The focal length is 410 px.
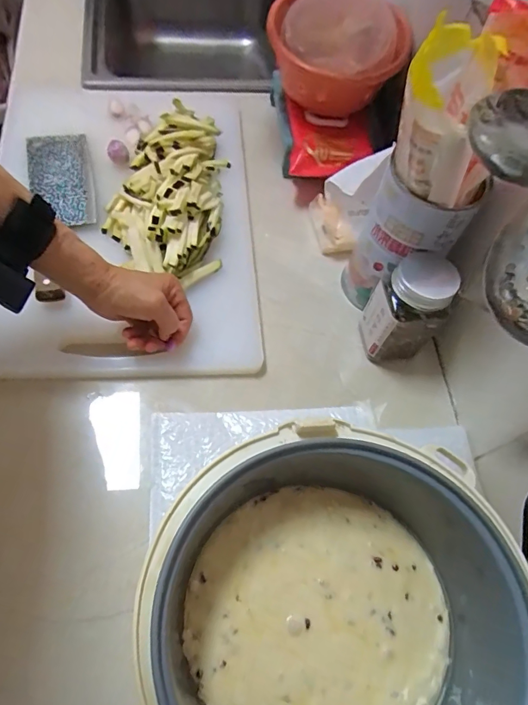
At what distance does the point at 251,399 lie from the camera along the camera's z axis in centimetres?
48.0

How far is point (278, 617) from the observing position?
0.832ft

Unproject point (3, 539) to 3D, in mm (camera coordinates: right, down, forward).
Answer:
(-257, 186, 362)

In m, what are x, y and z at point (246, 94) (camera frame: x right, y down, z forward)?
(-0.035, -0.396, 0.780)

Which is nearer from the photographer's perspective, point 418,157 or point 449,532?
point 449,532

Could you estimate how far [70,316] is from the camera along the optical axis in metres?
0.486

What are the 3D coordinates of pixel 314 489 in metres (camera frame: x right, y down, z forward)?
(0.038, 0.111, 0.307)

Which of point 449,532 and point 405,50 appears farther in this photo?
point 405,50

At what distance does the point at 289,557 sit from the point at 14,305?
13.00 inches

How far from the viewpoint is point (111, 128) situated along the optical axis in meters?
0.681

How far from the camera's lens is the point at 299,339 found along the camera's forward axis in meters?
0.534

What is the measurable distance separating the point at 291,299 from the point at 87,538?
1.236ft

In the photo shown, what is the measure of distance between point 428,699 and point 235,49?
4.525 feet

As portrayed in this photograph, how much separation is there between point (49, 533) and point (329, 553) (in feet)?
0.918

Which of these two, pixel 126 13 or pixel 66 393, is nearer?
pixel 66 393

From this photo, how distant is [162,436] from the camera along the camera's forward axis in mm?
426

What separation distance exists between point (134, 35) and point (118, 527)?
126.4cm

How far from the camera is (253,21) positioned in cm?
119.8

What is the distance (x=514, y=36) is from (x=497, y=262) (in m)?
0.182

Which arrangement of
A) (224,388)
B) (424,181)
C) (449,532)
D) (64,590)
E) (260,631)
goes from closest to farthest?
(260,631) < (449,532) < (64,590) < (424,181) < (224,388)

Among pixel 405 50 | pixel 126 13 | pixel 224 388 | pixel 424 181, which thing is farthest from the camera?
pixel 126 13

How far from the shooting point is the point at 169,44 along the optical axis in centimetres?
122.9

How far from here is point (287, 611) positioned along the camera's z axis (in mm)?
257
